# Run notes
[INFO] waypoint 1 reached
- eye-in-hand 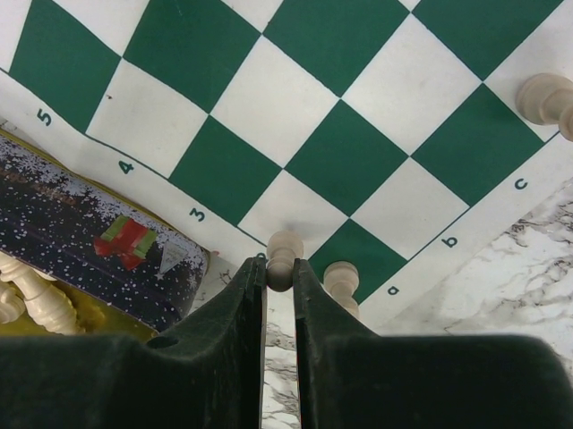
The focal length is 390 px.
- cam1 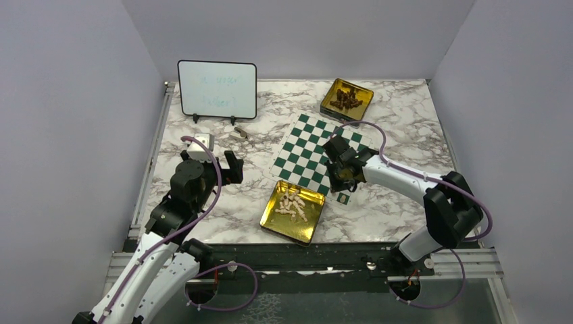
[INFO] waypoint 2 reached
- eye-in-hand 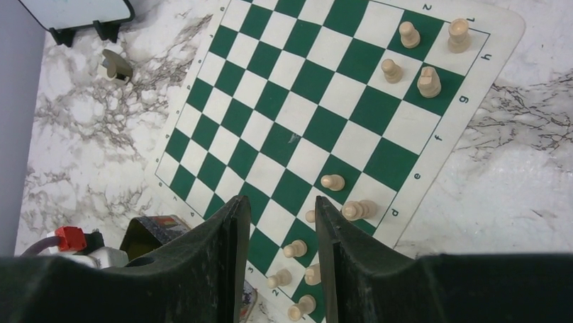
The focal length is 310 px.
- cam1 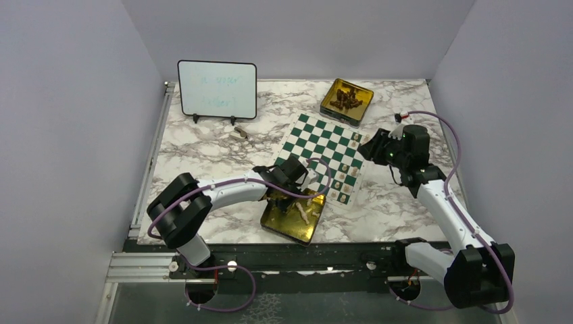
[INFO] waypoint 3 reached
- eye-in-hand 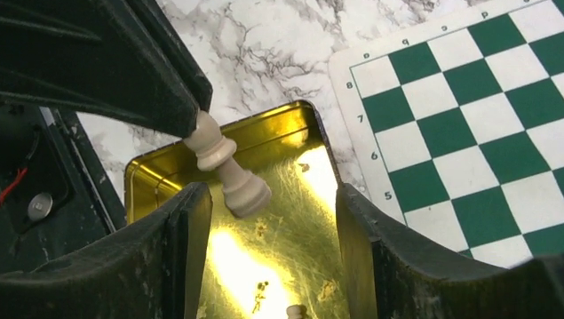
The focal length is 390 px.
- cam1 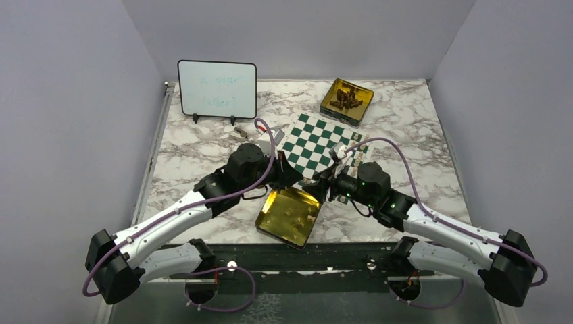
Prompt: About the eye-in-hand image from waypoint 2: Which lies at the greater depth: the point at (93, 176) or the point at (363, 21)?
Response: Of the point at (93, 176) and the point at (363, 21), the one farther from the camera is the point at (93, 176).

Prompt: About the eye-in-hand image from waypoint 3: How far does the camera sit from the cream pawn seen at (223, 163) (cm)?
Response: The cream pawn seen at (223, 163) lies at roughly 13.0 cm from the camera.

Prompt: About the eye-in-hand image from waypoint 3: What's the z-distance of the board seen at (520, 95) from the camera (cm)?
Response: In camera coordinates, the board seen at (520, 95) has a depth of 30.7 cm.

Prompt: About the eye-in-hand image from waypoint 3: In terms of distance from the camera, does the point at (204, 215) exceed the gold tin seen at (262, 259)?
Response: Nope

